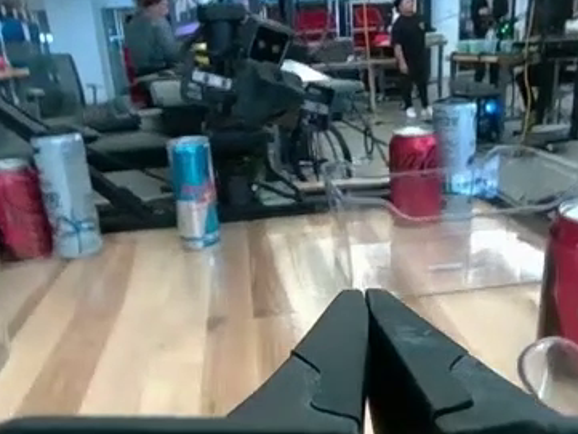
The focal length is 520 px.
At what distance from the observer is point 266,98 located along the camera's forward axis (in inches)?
21.88

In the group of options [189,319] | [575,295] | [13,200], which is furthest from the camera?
[13,200]

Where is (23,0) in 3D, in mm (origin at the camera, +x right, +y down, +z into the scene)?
(-2263, -1842, 4529)

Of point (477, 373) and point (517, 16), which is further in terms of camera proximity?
point (517, 16)

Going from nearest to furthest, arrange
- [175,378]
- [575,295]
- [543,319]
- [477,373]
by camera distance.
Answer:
[477,373]
[575,295]
[543,319]
[175,378]

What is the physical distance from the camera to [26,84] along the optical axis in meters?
4.556

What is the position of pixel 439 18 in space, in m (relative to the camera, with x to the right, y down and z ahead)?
(1.419, -1.868, 4.849)

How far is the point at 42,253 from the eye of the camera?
26.24 inches

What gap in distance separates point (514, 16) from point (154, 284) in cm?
510.3

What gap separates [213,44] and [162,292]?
0.945 feet

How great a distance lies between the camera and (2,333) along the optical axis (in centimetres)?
49.3

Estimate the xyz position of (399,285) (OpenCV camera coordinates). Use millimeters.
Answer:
(113, 70, 526)

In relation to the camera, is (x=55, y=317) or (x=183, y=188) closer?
(x=55, y=317)

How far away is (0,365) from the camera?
44.4cm

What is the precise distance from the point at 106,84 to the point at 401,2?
9.245ft

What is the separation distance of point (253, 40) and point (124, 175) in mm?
542

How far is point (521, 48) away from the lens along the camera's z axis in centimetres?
457.8

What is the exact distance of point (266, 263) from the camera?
61.4cm

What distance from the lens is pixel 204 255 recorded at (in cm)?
65.0

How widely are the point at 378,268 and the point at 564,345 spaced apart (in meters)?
0.242

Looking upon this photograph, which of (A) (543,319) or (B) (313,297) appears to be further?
(B) (313,297)

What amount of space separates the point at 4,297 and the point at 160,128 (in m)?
0.649

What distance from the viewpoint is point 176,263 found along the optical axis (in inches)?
24.73
